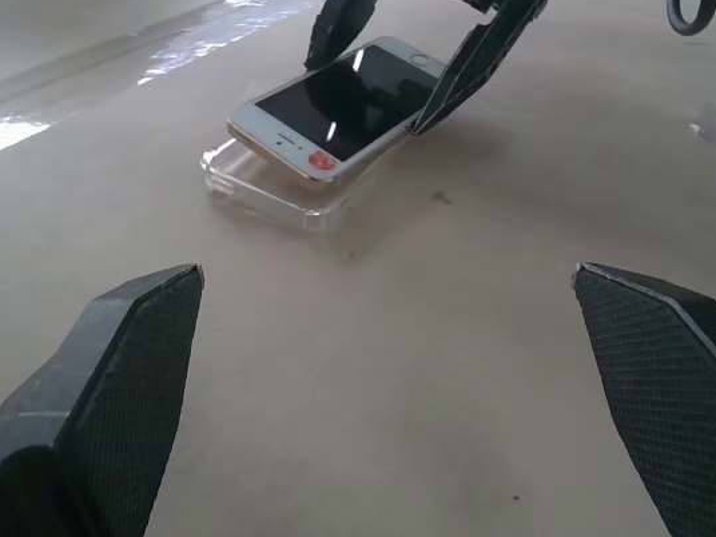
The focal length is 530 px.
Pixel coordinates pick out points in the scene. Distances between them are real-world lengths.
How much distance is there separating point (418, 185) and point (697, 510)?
0.173m

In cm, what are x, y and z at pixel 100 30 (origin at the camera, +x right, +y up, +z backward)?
(-15.5, 14.4, -30.5)

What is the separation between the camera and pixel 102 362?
0.064 metres

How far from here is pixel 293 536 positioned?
0.120 metres

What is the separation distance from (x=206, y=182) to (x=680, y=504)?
7.37 inches

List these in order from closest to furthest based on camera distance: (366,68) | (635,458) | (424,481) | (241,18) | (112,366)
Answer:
(112,366) < (635,458) < (424,481) < (366,68) < (241,18)

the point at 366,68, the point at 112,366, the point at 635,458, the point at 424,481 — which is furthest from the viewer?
the point at 366,68

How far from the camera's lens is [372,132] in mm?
225

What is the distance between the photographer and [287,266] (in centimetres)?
18.5

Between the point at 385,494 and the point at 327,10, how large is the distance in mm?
216

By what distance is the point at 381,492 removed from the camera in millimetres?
131

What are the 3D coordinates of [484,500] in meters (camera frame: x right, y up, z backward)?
(0.031, -0.057, -0.131)

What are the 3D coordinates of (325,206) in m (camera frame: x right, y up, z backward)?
(-0.013, 0.025, -0.207)

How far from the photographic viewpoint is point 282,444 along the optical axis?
137 millimetres

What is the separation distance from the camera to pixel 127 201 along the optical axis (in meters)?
0.199

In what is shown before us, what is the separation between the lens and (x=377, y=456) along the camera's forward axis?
138 millimetres

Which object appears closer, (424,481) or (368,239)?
(424,481)

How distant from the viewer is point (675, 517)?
74 mm

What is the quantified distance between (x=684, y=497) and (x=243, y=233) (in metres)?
0.156

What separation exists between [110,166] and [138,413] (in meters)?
0.172

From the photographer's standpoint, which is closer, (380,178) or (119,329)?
(119,329)

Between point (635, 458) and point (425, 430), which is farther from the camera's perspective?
point (425, 430)

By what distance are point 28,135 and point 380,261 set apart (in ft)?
0.541
